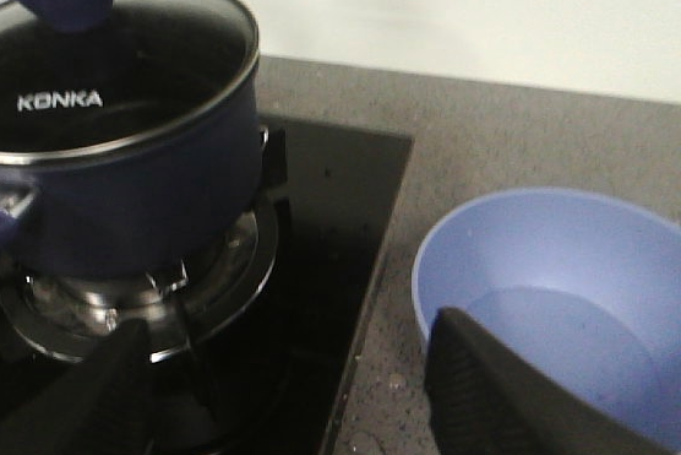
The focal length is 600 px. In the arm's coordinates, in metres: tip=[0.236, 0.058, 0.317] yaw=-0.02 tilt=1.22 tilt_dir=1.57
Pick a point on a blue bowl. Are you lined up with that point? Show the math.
Blue bowl: pixel (567, 274)
Where the gripper would land if it went straight down: below the picture
Offset right in the picture ≈ 0.143 m
Offset up in the picture ≈ 0.154 m
Picture right, in the arm's axes = (cos(yaw), sin(yaw)) = (cos(-0.02), sin(-0.02)) = (1.000, -0.020)
Picture up, in the arm's axes = (-sin(yaw), cos(yaw)) = (0.020, 1.000)
Move = offset right · picture right + offset up · picture up = 0.143 · (1.000, -0.020) + 0.154 · (0.020, 1.000) = (0.146, 0.151) m
Goal = tip + move = (0.236, 0.058) + (0.146, 0.151) = (0.382, 0.209) m
Distance to move = √(0.146² + 0.151²) = 0.210 m
Lined up (within 0.02 m)? 0.210 ≥ 0.02, so no
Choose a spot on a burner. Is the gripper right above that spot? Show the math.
Burner: pixel (186, 301)
Where the gripper would land if it went straight down: below the picture
Offset right in the picture ≈ -0.072 m
Offset up in the picture ≈ 0.159 m
Picture right, in the arm's axes = (cos(yaw), sin(yaw)) = (cos(-0.02), sin(-0.02)) = (1.000, -0.020)
Picture up, in the arm's axes = (-sin(yaw), cos(yaw)) = (0.020, 1.000)
Move = offset right · picture right + offset up · picture up = -0.072 · (1.000, -0.020) + 0.159 · (0.020, 1.000) = (-0.069, 0.160) m
Goal = tip + move = (0.236, 0.058) + (-0.069, 0.160) = (0.167, 0.218) m
Distance to move = √((-0.069)² + 0.160²) = 0.174 m
Lined up (within 0.02 m)? 0.174 ≥ 0.02, so no
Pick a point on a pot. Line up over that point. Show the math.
Pot: pixel (140, 182)
Where the gripper would land if it went straight down: below the picture
Offset right in the picture ≈ -0.067 m
Offset up in the picture ≈ 0.129 m
Picture right, in the arm's axes = (cos(yaw), sin(yaw)) = (cos(-0.02), sin(-0.02)) = (1.000, -0.020)
Picture up, in the arm's axes = (-sin(yaw), cos(yaw)) = (0.020, 1.000)
Move = offset right · picture right + offset up · picture up = -0.067 · (1.000, -0.020) + 0.129 · (0.020, 1.000) = (-0.064, 0.130) m
Goal = tip + move = (0.236, 0.058) + (-0.064, 0.130) = (0.172, 0.188) m
Distance to move = √((-0.064)² + 0.130²) = 0.145 m
Lined up before moving (within 0.02 m)? 0.145 ≥ 0.02, so no
